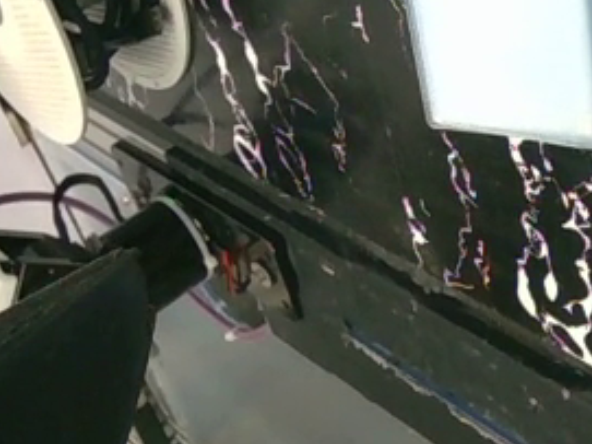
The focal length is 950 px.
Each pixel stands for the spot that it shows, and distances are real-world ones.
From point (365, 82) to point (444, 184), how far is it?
5.3 centimetres

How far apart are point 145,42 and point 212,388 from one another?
0.453 m

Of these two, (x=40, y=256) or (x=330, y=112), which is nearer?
(x=330, y=112)

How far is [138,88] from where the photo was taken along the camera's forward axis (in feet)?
1.991

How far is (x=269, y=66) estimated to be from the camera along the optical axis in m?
0.452

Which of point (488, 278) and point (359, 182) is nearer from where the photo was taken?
point (488, 278)

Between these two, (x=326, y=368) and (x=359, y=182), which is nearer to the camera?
(x=359, y=182)

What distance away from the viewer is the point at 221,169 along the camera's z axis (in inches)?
22.68

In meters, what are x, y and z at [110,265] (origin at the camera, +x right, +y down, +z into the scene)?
(-0.026, 0.006, 0.140)

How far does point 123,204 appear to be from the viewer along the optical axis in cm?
76.3

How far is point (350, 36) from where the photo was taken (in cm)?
37.8

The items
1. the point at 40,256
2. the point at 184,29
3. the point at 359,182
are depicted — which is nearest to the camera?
the point at 359,182

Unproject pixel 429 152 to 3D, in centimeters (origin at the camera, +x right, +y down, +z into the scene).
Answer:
(5.5, -2.9, 38.2)

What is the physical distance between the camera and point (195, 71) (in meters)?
0.523

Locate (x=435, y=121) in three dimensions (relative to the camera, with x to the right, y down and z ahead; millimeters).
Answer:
(48, -34, 319)

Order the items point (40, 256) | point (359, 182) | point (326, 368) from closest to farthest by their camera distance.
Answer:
point (359, 182) < point (40, 256) < point (326, 368)

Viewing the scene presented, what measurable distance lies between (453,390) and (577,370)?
0.379 feet

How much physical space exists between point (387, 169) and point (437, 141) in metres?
0.048

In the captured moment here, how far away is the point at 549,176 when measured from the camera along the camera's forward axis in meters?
0.328

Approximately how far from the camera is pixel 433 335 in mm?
481

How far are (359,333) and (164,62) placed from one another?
0.189 m

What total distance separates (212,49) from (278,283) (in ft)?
0.551

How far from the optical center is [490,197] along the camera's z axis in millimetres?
367
